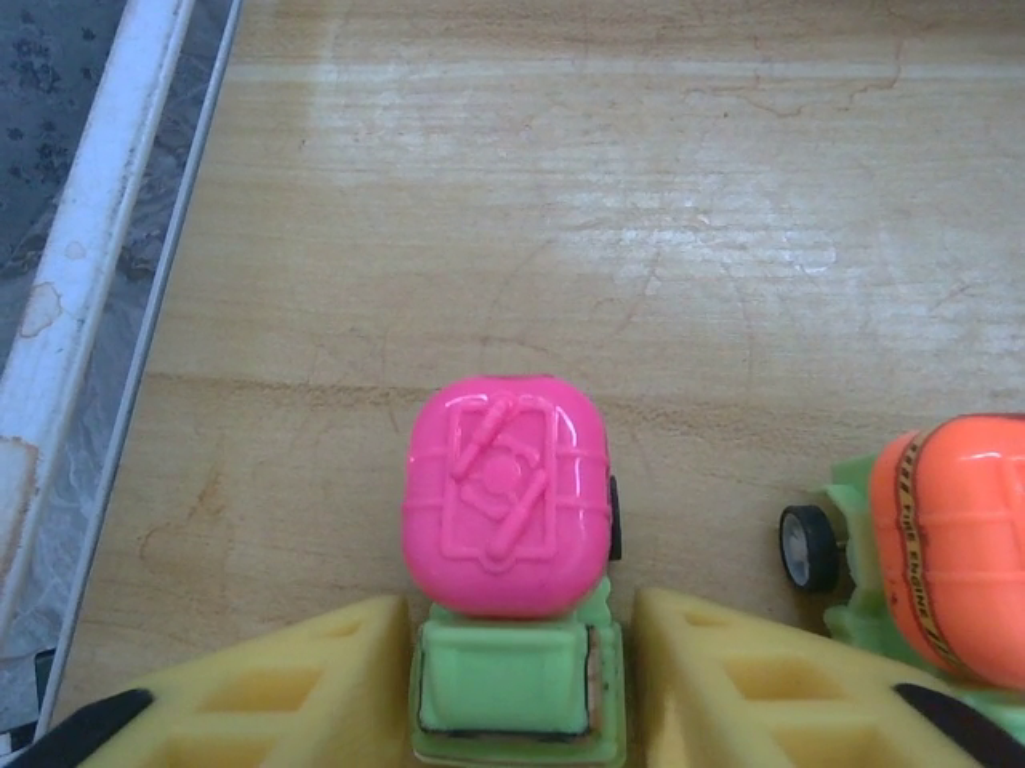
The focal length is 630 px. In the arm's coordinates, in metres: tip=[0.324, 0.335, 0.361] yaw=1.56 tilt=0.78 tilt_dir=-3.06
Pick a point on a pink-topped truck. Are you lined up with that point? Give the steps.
Pink-topped truck: at (508, 498)
Spot straight below the gripper: (521, 621)
Gap right in the image ≈ 0.001 m
Gap up in the image ≈ 0.014 m
Image right, in the arm's axes = (cos(yaw), sin(yaw)) = (cos(1.56), sin(1.56)) = (0.011, 1.000)
Image up, in the arm's axes = (-sin(yaw), cos(yaw)) = (-1.000, 0.011)
Move = gap right × image right + gap up × image up = 0.001 × (0.011, 1.000) + 0.014 × (-1.000, 0.011) = (-0.014, 0.001) m
Goal = tip + move = (0.324, 0.335) + (-0.014, 0.001) = (0.310, 0.336) m
Distance to move = √((-0.014)² + 0.001²) = 0.014 m
Lined up (within 0.02 m)? 0.014 < 0.02, so yes
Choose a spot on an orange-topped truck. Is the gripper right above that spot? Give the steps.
Orange-topped truck: at (945, 546)
Spot straight below the gripper: (521, 621)
Gap right in the image ≈ 0.048 m
Gap up in the image ≈ 0.008 m
Image right, in the arm's axes = (cos(yaw), sin(yaw)) = (cos(1.56), sin(1.56)) = (0.011, 1.000)
Image up, in the arm's axes = (-sin(yaw), cos(yaw)) = (-1.000, 0.011)
Move = gap right × image right + gap up × image up = 0.048 × (0.011, 1.000) + 0.008 × (-1.000, 0.011) = (-0.007, 0.048) m
Goal = tip + move = (0.324, 0.335) + (-0.007, 0.048) = (0.317, 0.383) m
Distance to move = √((-0.007)² + 0.048²) = 0.049 m
Lined up (within 0.02 m)? 0.049 ≥ 0.02, so no
